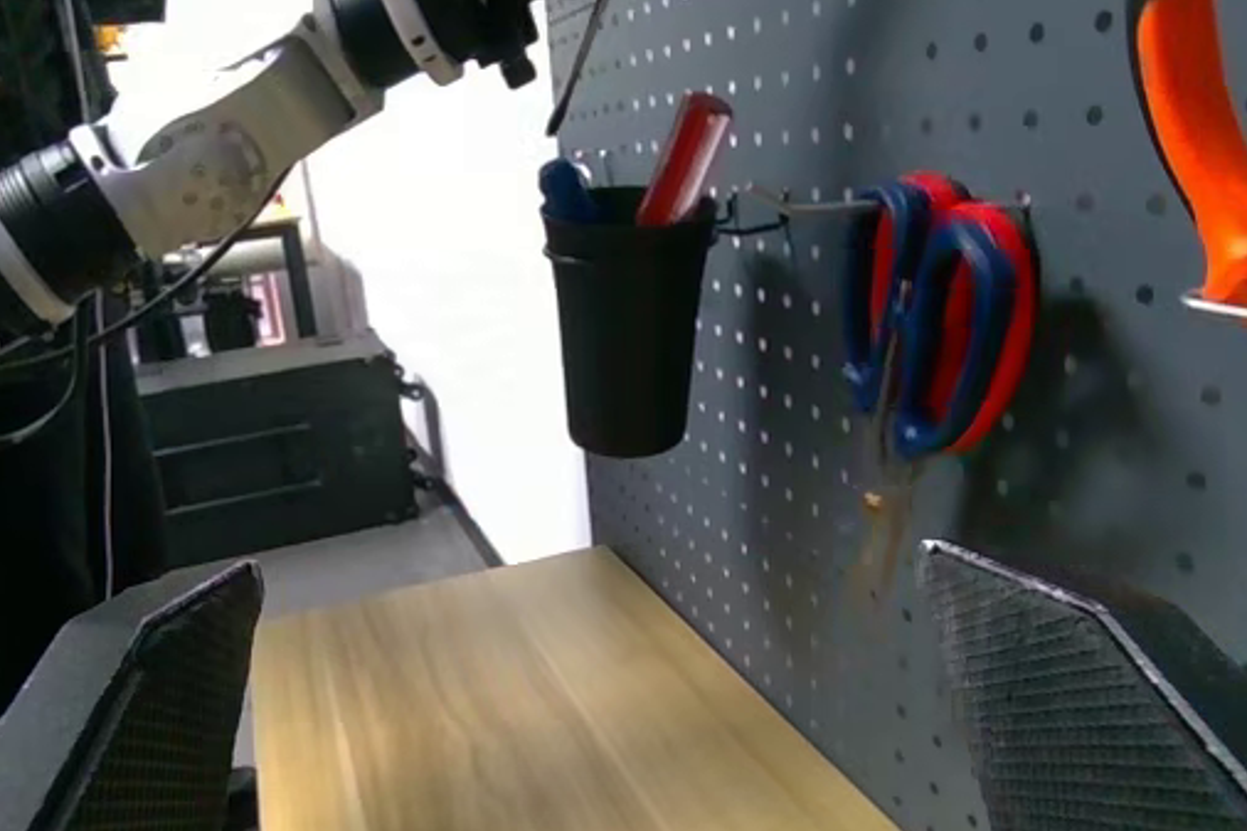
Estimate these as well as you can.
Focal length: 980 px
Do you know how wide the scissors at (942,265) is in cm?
6.4
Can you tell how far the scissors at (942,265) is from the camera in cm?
30.2
